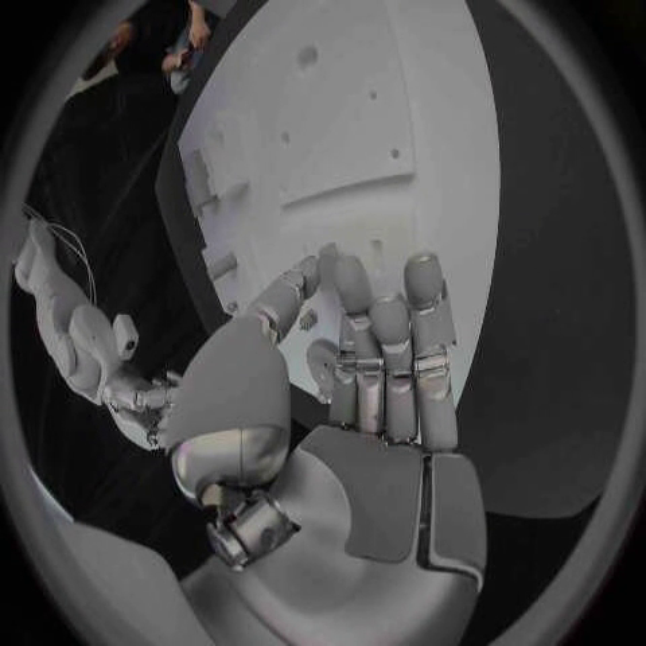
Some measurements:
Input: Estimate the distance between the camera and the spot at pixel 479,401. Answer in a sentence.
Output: The spot at pixel 479,401 is at a depth of 13.2 centimeters.
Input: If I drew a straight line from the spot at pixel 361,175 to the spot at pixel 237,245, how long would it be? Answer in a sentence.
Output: Taking depth into account, the spot at pixel 361,175 and the spot at pixel 237,245 are 16.1 centimeters apart.
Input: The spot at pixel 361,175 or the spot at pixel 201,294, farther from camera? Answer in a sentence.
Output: Of the spot at pixel 361,175 and the spot at pixel 201,294, the more remote from the camera is the spot at pixel 201,294.
